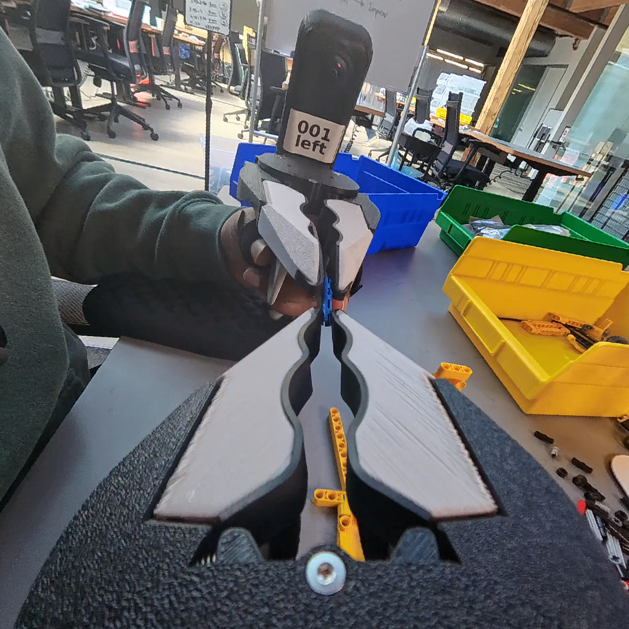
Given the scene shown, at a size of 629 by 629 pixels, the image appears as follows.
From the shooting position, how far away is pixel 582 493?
0.863ft

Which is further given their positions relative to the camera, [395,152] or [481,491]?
[395,152]

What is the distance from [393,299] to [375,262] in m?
0.110

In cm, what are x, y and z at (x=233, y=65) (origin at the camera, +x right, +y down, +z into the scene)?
(-98.9, -305.7, 473.5)

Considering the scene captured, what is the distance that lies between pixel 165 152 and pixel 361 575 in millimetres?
3775

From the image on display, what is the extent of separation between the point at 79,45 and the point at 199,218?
13.430 ft

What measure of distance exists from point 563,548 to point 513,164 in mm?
3777

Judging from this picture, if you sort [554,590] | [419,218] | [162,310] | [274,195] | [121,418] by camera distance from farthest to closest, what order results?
[419,218] → [162,310] → [121,418] → [274,195] → [554,590]

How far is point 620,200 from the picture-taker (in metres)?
4.441

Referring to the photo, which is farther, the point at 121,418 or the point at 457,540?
the point at 121,418

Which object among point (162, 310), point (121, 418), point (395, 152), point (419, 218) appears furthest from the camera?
point (395, 152)

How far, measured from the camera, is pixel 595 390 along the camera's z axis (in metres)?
0.311

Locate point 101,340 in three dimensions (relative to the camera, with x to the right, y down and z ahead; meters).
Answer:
(-0.202, 0.027, 0.343)

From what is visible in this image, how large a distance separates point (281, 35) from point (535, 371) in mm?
2399

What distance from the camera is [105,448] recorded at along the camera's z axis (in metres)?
0.221

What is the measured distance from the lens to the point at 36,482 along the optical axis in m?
0.196

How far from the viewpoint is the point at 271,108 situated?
299.5 centimetres

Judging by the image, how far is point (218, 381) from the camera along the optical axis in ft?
0.314

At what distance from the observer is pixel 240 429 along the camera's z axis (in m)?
0.079

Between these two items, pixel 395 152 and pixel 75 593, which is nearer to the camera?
pixel 75 593

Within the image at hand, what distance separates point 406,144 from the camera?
2422 millimetres

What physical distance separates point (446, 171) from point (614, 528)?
11.920 feet

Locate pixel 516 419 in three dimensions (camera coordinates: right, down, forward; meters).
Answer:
(0.196, 0.103, 0.323)
